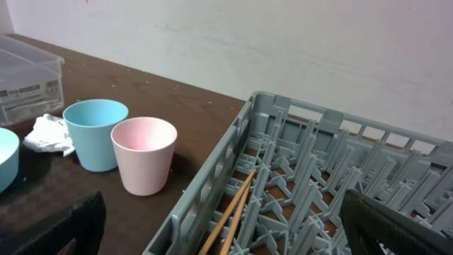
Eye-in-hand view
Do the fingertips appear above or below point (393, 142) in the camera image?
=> below
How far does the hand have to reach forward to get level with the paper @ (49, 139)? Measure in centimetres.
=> 21.6 cm
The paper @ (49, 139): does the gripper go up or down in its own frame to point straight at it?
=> down
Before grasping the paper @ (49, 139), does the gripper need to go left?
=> yes
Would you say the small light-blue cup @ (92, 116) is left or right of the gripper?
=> left
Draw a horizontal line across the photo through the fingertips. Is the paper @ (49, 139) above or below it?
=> above
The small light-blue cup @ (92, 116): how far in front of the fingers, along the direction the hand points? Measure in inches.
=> 9.1 in
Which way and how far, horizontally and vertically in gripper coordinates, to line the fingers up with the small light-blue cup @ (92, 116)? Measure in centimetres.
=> 19.1 cm left; 5.2 cm down
